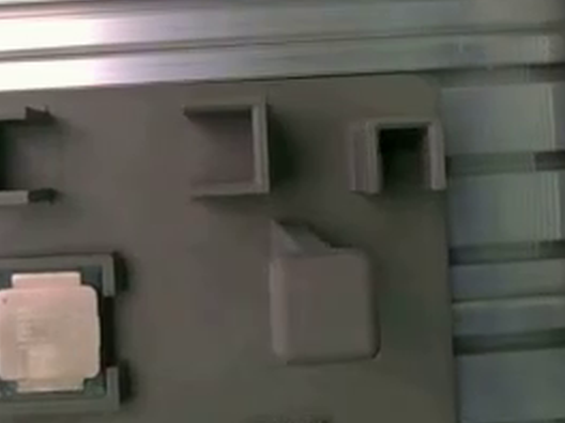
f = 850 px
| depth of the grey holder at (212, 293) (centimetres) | 37 |
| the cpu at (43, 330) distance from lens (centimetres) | 35 |
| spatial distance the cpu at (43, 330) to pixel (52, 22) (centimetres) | 13 |
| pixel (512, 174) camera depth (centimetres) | 38 |
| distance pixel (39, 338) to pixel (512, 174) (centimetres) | 22 |
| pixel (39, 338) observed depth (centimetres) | 35 |
